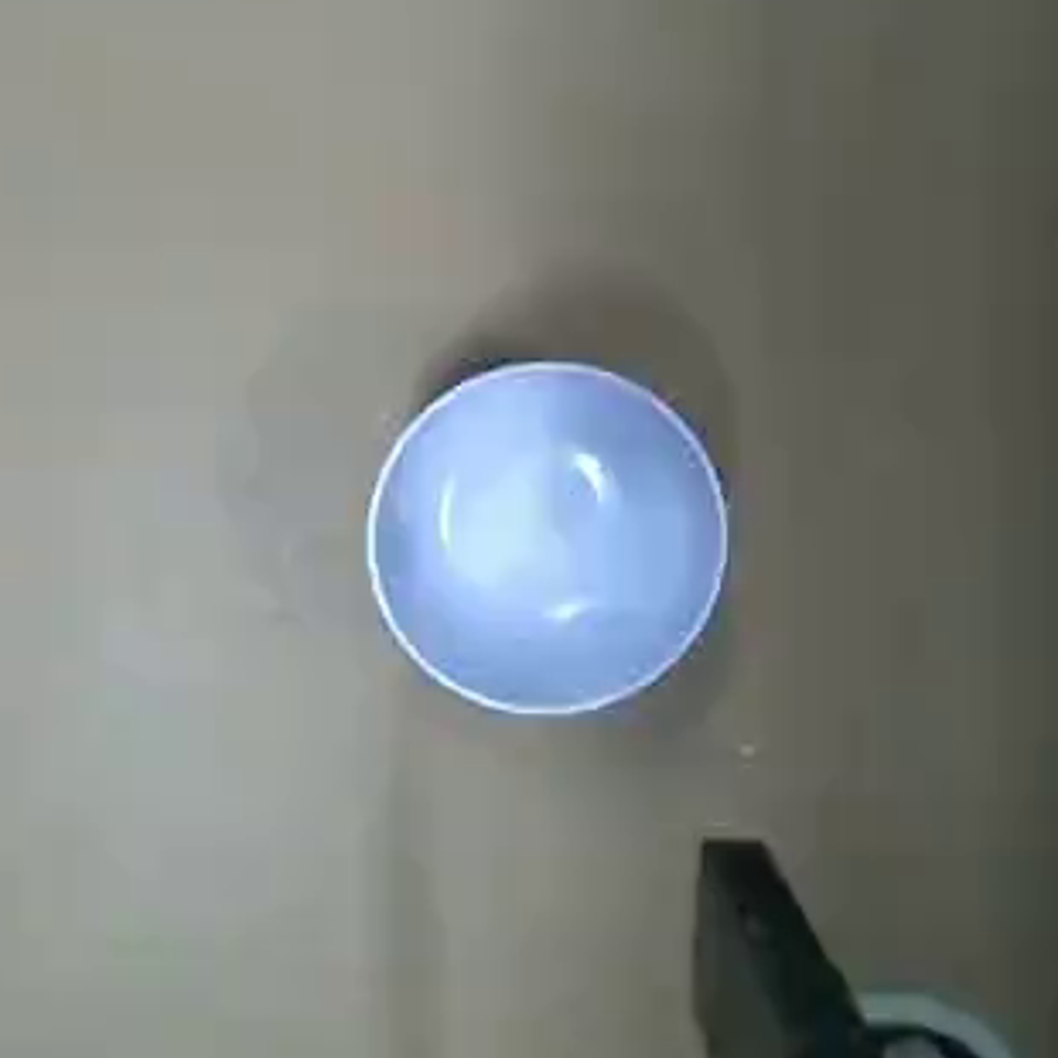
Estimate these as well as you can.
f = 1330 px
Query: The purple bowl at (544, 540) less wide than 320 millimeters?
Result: yep
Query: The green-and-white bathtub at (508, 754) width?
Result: I don't see the green-and-white bathtub anywhere in the frame.
